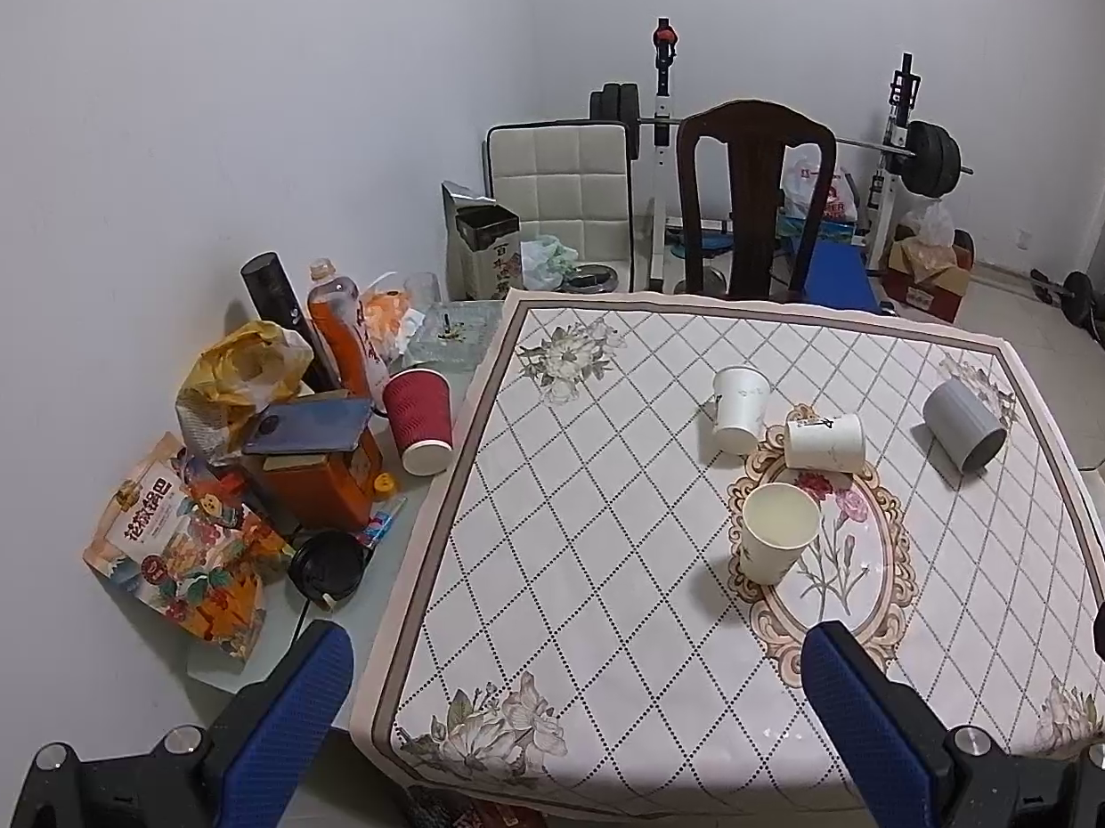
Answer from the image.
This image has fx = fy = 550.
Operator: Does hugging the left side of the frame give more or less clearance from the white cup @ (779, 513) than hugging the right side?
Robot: more
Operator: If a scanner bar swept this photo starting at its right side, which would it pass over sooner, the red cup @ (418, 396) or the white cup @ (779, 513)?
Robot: the white cup
